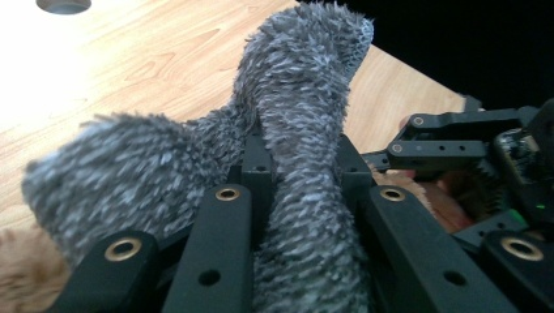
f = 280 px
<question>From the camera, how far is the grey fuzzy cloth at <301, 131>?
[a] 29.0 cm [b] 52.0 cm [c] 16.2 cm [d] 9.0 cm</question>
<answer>[d] 9.0 cm</answer>
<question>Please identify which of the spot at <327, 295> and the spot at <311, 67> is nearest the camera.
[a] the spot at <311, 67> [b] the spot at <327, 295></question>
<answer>[b] the spot at <327, 295></answer>
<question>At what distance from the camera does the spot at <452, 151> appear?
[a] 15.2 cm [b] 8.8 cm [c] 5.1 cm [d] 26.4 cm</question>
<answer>[a] 15.2 cm</answer>
